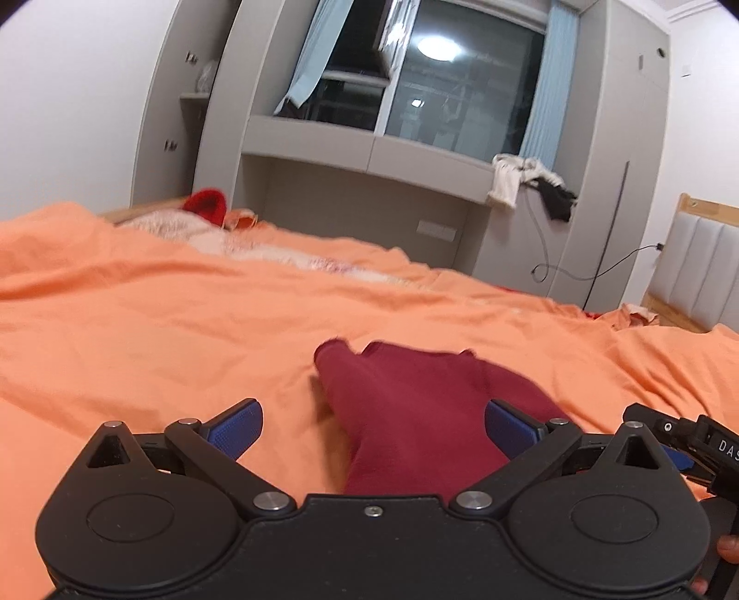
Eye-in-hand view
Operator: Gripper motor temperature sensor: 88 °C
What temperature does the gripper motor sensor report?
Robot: It reports 88 °C.
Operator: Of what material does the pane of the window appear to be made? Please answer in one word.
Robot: Glass
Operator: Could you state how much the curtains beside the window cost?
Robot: The photo cannot tell that.
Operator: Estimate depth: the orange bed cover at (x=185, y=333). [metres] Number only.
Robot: 0.35
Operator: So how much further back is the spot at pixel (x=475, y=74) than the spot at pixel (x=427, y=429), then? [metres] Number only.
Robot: 1.85
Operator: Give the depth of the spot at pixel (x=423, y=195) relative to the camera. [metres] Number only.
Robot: 2.15
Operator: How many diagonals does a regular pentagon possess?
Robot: A regular pentagon possesses five diagonals.
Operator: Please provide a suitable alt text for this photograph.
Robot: A robotic gripper is positioned before a dark red cloth on a bed, with a window and built-in cabinets in the background.
